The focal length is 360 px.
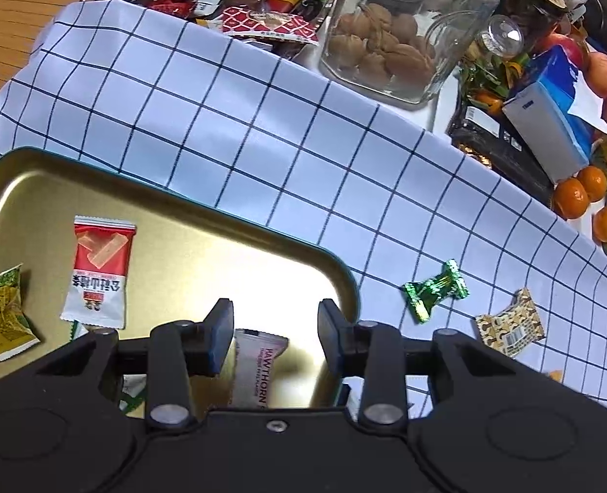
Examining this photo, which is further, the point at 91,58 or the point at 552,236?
the point at 552,236

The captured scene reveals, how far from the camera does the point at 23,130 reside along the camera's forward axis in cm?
23.5

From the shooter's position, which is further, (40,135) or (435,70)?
(435,70)

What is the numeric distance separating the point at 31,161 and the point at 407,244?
319 millimetres

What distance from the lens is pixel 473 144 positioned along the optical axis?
0.31 meters

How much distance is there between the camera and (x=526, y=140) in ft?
1.01

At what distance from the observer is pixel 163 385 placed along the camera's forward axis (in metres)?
0.07

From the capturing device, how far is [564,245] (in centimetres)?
29.8

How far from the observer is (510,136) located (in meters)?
0.32

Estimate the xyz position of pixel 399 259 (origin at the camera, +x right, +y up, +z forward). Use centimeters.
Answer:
(7.6, -1.1, 28.2)

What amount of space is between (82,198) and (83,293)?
78mm

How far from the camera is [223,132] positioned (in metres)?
0.25

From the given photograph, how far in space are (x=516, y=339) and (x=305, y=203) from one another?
21.0 cm

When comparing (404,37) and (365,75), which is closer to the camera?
(404,37)

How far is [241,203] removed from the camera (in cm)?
26.7

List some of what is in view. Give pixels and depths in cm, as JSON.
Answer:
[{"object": "gold tray", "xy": [186, 207], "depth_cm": 23.8}, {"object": "checked cloth", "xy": [227, 109], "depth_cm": 25.3}, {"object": "tissue box", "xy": [553, 119], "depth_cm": 26.9}]

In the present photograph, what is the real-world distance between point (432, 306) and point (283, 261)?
119 millimetres

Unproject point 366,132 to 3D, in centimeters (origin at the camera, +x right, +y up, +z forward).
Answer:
(4.9, 8.6, 26.6)
